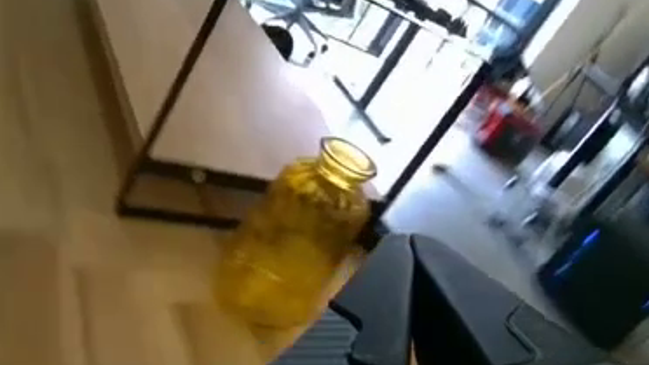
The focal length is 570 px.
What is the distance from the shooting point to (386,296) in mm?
77

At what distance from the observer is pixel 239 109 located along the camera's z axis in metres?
0.44

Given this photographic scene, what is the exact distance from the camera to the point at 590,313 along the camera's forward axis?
8.971 feet

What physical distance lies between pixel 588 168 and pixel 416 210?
76.48 inches

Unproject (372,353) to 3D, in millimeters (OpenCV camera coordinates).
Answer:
(5, 18, 62)

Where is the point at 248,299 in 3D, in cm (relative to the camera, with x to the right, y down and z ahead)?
(-4.2, 6.6, 32.9)

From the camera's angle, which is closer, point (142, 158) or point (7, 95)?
point (142, 158)

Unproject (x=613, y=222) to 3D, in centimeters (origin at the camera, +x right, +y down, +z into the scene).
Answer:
(142.5, 19.8, 271.0)

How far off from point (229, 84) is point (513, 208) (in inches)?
136.87

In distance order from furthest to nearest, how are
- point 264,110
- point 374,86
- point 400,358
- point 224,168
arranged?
point 374,86
point 264,110
point 224,168
point 400,358

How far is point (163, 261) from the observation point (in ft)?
1.10

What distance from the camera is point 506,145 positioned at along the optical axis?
4292 mm

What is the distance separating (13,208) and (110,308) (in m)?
0.08

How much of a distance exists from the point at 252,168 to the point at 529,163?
4270 millimetres

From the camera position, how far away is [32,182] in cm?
32.8

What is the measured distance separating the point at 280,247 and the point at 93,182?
0.425ft

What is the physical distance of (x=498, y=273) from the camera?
2757 millimetres

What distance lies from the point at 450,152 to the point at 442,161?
1.112ft

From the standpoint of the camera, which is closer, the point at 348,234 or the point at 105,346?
the point at 105,346

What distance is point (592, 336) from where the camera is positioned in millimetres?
2713

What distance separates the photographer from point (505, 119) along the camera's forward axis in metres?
4.26

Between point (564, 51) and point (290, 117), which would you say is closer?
point (290, 117)

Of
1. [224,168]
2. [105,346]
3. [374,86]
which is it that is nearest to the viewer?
[105,346]
